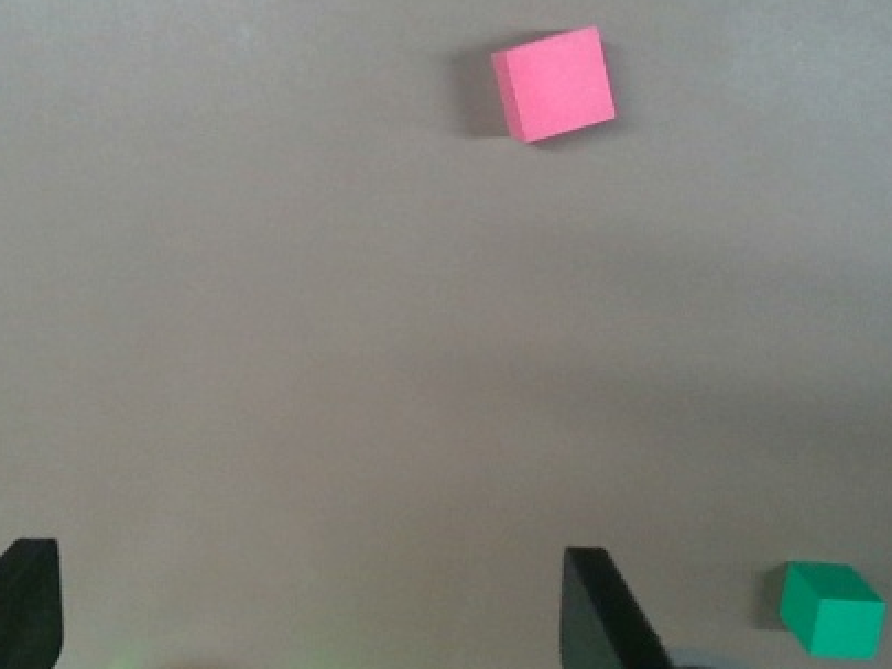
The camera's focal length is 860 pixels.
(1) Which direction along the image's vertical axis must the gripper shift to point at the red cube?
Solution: up
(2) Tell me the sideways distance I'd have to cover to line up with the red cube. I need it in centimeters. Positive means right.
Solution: 13
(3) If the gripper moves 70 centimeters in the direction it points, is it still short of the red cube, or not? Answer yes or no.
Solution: no
